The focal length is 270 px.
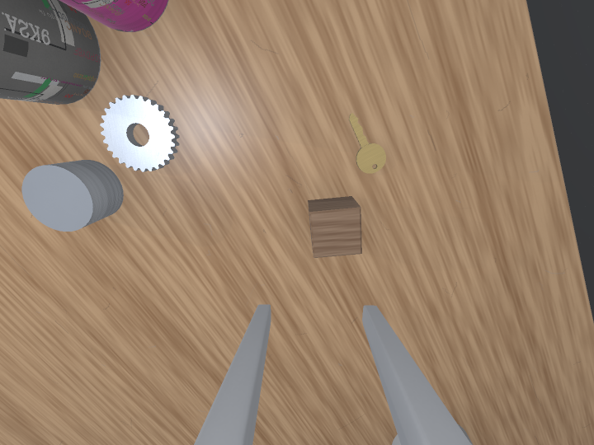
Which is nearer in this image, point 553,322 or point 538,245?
point 538,245

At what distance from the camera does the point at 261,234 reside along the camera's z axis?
0.769ft

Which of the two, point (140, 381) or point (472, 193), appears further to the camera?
point (140, 381)

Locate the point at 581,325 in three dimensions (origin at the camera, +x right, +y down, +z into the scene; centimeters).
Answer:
(27.9, 10.1, 26.4)

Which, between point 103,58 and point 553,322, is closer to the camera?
point 103,58

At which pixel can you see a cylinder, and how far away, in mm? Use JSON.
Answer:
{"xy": [72, 194], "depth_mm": 187}

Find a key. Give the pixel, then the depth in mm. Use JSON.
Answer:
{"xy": [367, 150], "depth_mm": 208}

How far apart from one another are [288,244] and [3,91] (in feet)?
0.655

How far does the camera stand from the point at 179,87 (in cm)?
19.8

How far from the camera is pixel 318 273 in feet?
0.809

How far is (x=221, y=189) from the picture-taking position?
222mm

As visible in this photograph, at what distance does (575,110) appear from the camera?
1.579 ft

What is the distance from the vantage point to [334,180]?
219mm

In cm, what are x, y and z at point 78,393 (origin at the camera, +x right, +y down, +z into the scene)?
(-23.9, 18.8, 29.6)

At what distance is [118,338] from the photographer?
0.890 feet

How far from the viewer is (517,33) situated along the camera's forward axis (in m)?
0.186

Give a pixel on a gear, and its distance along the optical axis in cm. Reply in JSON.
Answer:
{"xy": [124, 139], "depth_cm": 20.1}

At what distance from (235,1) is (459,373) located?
389 millimetres

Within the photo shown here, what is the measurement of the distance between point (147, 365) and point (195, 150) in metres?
0.232

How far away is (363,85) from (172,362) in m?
0.315

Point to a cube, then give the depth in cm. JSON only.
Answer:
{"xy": [335, 227], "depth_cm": 19.3}
